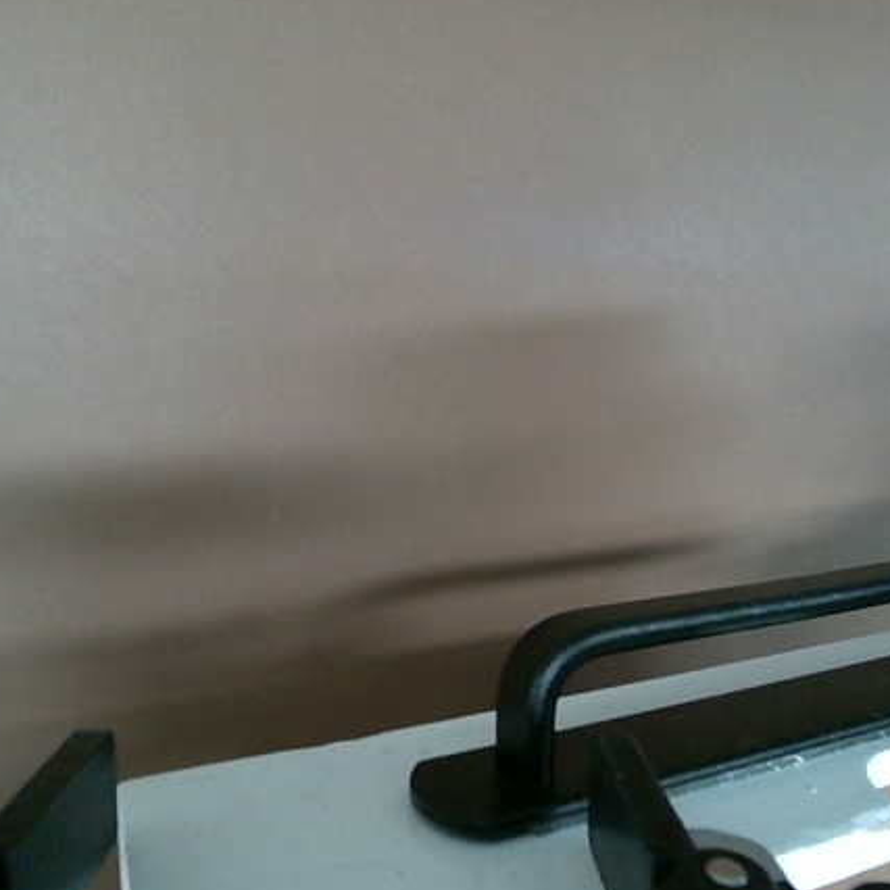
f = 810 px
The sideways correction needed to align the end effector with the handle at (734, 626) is 8.6 centimetres right.
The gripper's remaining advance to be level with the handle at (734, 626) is 2.3 centimetres.
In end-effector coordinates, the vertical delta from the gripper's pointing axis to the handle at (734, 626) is 1.9 centimetres up.
